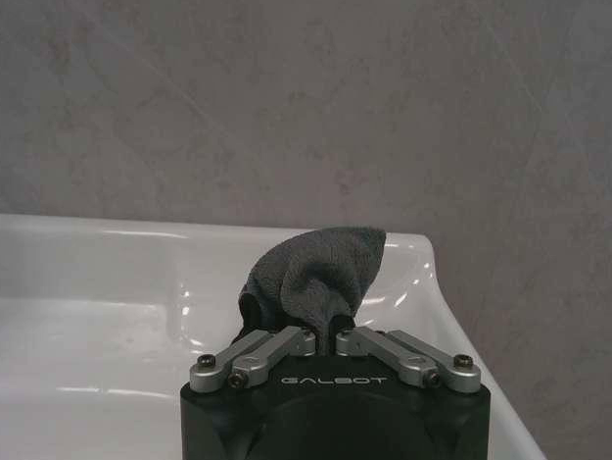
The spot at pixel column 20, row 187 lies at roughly 31.0 centimeters from the camera.
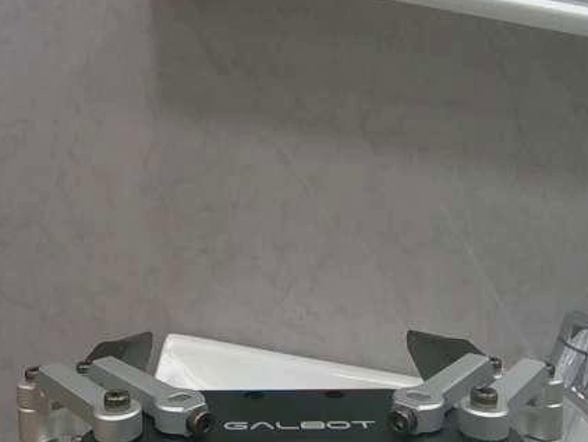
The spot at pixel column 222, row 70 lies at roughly 55.1 centimeters from the camera.
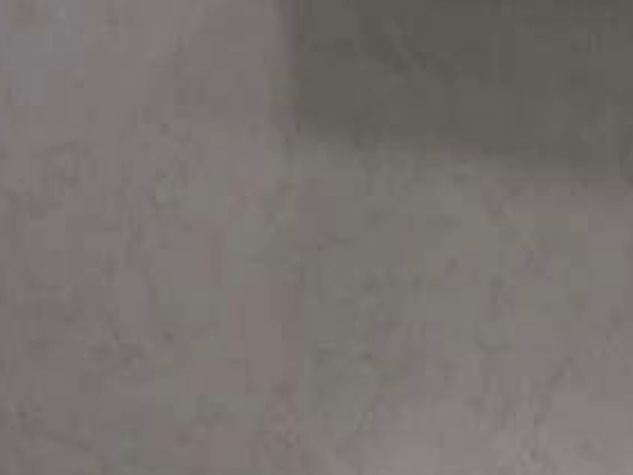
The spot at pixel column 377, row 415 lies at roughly 59.6 centimeters from the camera.
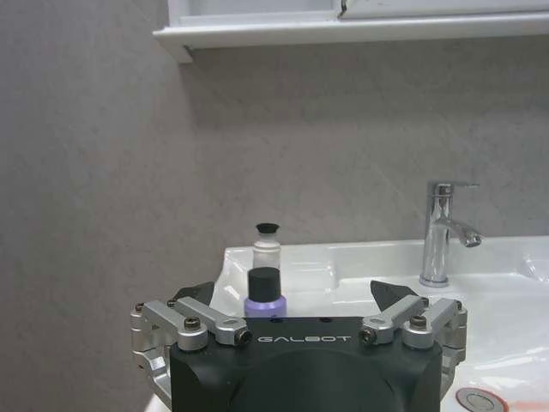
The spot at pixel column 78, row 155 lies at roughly 66.7 centimeters from the camera.
